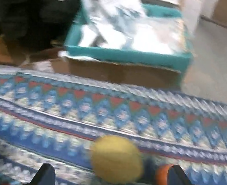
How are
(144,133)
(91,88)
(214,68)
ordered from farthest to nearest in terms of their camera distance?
(214,68)
(91,88)
(144,133)

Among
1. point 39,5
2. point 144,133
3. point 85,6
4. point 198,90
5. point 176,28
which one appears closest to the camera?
point 144,133

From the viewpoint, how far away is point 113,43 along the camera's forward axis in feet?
1.653

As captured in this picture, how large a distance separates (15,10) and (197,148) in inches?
25.55

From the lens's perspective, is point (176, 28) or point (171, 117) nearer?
point (171, 117)

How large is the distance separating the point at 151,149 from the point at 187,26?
3.149 ft

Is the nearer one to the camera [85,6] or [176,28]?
[176,28]

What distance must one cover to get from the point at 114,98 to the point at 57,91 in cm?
11.6

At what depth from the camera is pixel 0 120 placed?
0.292m

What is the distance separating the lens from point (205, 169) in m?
0.261

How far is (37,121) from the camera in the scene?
1.012 feet

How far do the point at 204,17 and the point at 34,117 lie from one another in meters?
1.551

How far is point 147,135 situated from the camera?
0.986 feet

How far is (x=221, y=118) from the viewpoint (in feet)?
0.988

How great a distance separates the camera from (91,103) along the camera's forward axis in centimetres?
32.5

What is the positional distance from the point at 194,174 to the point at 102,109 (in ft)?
0.651

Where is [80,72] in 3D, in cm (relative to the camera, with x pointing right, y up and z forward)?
(-10.0, 6.1, 53.7)

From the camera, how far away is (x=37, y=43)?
2.699 ft

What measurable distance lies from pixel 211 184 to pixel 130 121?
18.5 centimetres

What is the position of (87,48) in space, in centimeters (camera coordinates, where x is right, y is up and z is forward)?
(-6.7, 11.7, 45.9)

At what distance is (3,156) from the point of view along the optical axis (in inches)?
10.11

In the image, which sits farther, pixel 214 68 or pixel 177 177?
pixel 214 68

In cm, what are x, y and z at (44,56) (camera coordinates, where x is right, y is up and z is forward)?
(-31.4, 17.7, 77.9)
